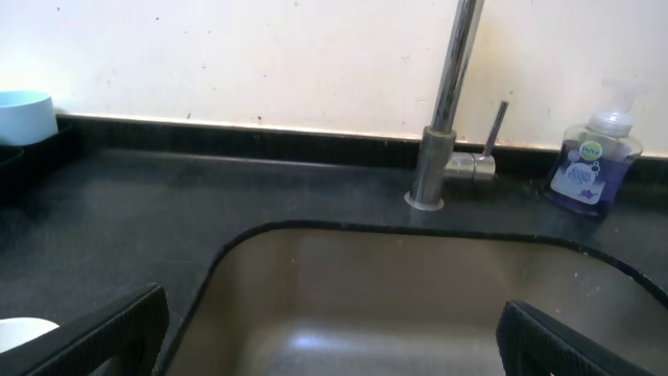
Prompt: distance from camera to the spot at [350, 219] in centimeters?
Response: 38.0

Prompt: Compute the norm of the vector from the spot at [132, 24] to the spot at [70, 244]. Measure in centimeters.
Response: 27.7

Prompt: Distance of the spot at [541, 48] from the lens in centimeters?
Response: 43.8

